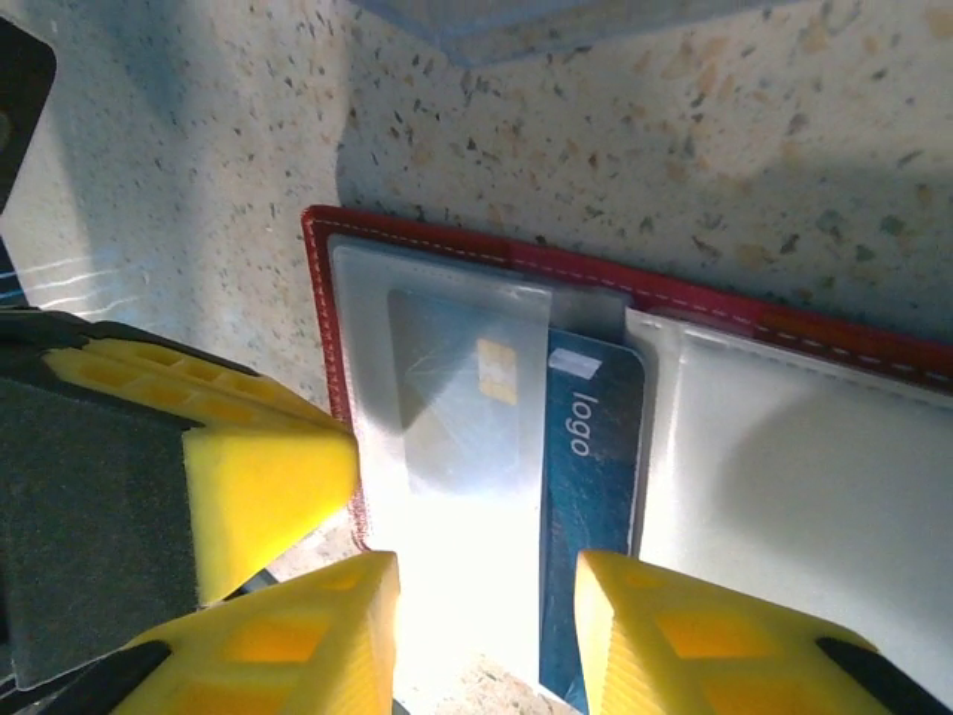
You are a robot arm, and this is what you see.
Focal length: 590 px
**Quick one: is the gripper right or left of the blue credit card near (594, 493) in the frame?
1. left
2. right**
1.

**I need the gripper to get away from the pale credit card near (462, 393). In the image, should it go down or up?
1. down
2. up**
1.

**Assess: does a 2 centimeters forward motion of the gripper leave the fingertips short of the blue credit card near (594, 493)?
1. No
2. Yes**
1.

